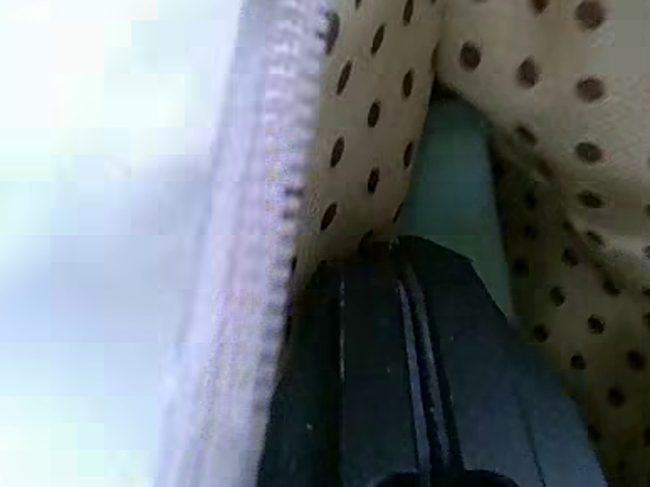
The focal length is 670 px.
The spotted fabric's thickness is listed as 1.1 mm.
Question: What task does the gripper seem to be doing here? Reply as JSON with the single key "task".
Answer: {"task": "reaching into an open zippered pouch, either to take something out or put something in"}

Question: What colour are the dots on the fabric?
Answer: Dark brown

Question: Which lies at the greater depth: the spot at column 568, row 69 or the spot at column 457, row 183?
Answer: the spot at column 457, row 183

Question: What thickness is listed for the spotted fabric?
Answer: The spotted fabric is listed as 1.1 mm thick.

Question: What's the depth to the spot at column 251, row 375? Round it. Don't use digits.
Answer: six centimetres

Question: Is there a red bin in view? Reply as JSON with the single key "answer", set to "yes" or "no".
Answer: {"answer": "no"}

